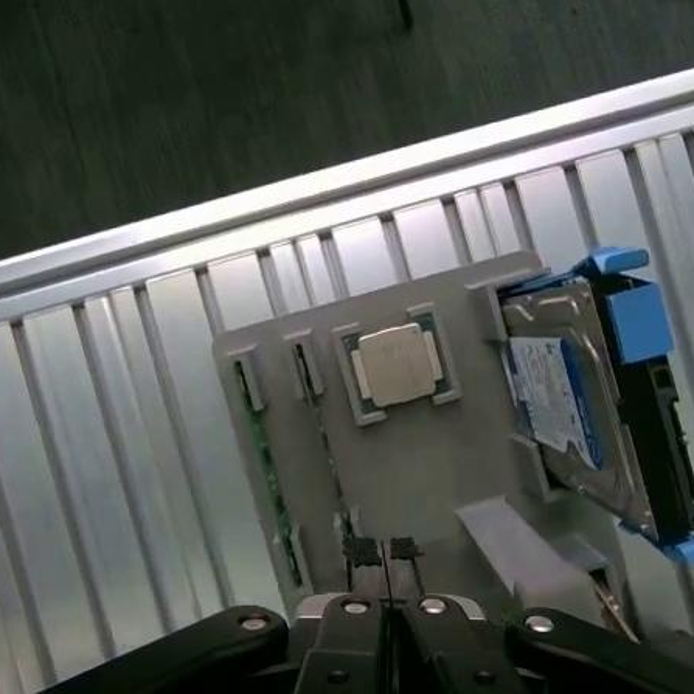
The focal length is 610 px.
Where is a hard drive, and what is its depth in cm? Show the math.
Location: (589, 329)
Opposite edges: (567, 274), (632, 530)
Size in pixels = sqrt((632 - 567)^2 + (530 - 274)^2) = 264 px
Physical size ≈ 10.7 cm
Depth = focal length * physical size / size in pixels = 610 * 10.7 / 264 = 24.7 cm
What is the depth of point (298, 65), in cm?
122.4
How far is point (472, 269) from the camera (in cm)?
37.4
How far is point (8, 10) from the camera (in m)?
1.22
